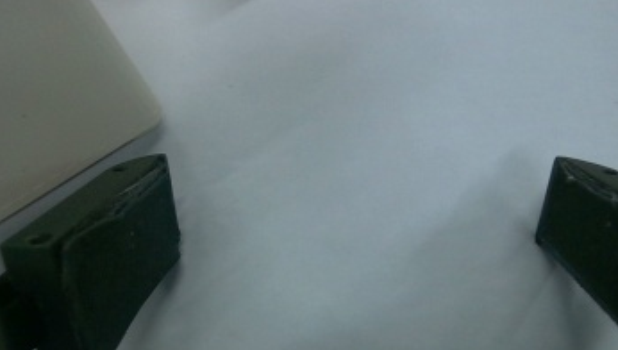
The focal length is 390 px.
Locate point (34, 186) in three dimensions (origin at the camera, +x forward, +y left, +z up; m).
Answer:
(0.099, 0.067, -0.003)

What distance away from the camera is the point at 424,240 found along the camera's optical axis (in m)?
0.097

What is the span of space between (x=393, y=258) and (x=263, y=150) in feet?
0.148

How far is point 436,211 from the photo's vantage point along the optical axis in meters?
0.100

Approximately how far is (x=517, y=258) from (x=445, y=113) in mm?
44

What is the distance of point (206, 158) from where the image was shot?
0.108 meters

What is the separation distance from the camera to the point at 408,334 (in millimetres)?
88

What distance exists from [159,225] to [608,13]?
154 mm

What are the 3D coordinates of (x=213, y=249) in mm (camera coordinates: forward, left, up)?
(98, 24, -18)

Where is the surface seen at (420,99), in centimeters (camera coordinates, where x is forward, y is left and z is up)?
(11.4, -3.3, 2.3)

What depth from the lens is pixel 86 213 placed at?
0.065m

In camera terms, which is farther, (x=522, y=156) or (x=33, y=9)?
(x=522, y=156)

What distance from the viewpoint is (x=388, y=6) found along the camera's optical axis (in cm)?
12.9

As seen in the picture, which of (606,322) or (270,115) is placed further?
(270,115)

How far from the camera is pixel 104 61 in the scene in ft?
0.288

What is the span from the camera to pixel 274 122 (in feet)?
0.366

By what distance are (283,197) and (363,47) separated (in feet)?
0.182

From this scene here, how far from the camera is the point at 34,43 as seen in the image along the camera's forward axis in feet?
0.243

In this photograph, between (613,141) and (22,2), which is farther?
(613,141)

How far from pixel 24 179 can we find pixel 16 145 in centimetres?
1.2

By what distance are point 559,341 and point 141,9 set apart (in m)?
0.153

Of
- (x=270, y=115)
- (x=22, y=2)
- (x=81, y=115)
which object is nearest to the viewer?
(x=22, y=2)

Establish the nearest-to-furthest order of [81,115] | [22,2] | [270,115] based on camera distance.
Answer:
[22,2] → [81,115] → [270,115]
